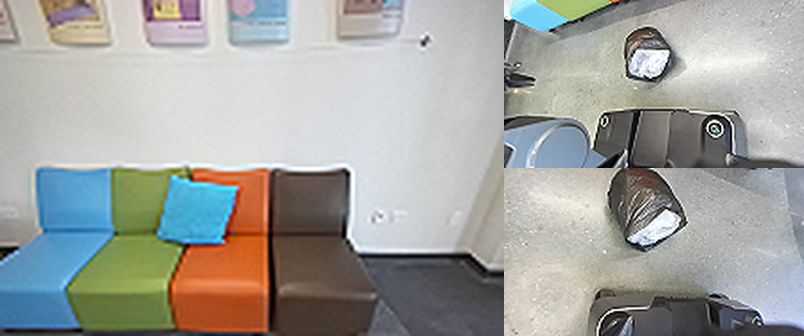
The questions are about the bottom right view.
The estimated depth of the surface at column 753, row 245 from the camera is 1.13 metres.
The dark bag seen at column 636, row 202 is at a depth of 0.59 metres.
The camera depth at the surface at column 535, row 308 is 0.64 metres.
